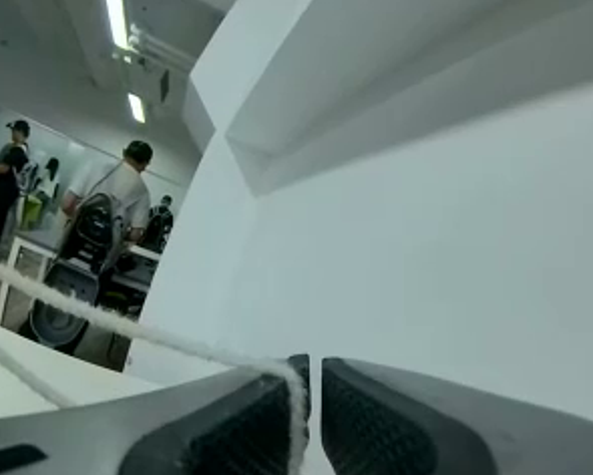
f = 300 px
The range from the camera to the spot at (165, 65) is 3.01 m.
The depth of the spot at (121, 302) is 2.44 m.
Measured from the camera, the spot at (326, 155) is 0.56 m away.
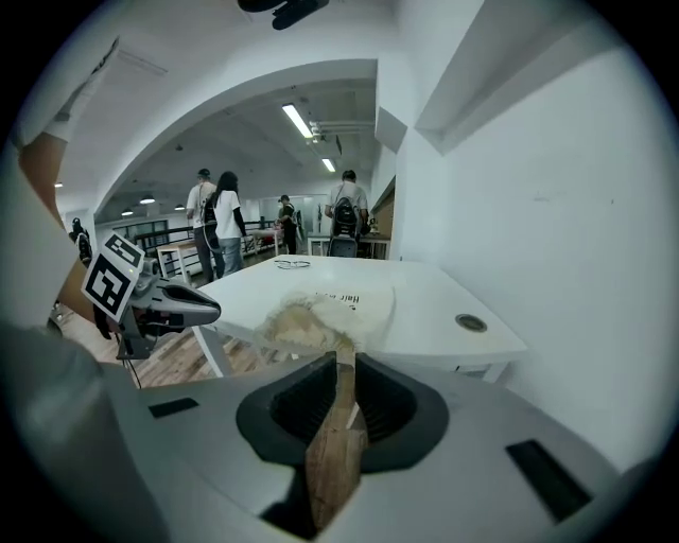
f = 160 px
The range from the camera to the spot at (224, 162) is 4.23 m.
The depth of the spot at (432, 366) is 0.22 m.
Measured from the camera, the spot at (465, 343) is 0.23 m away.
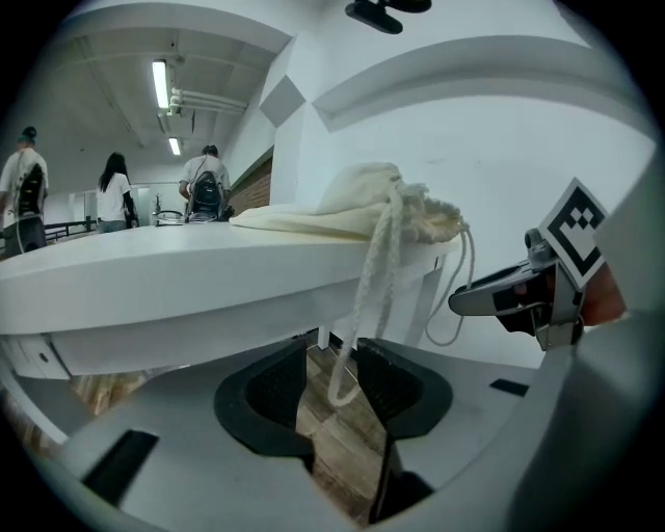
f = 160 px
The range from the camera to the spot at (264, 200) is 1.70 m.
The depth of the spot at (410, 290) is 0.58 m.
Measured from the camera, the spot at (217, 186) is 1.20 m away.
